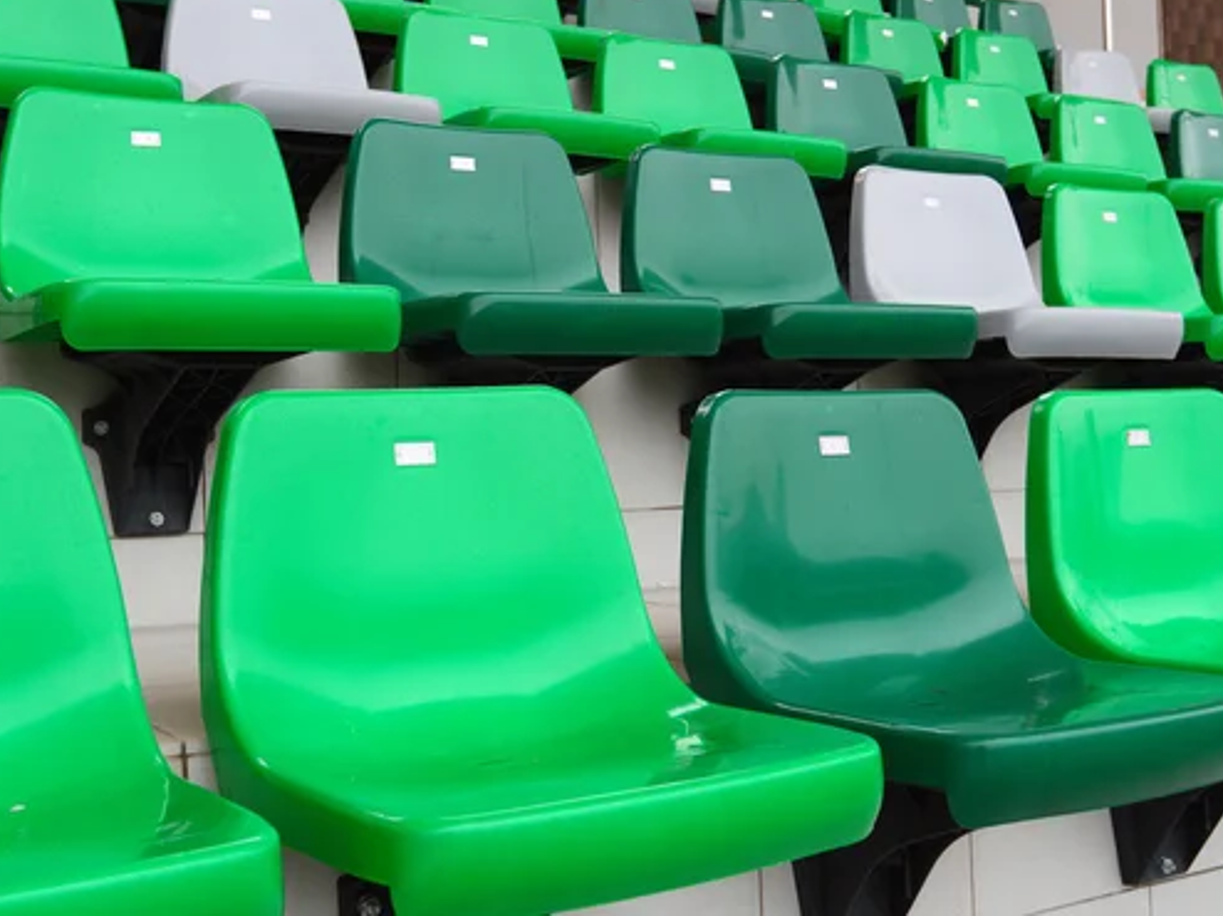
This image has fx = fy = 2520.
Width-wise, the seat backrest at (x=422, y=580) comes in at 1.3 feet.
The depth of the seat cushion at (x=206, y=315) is 8.3 feet.
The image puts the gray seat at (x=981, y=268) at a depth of 11.6 feet.
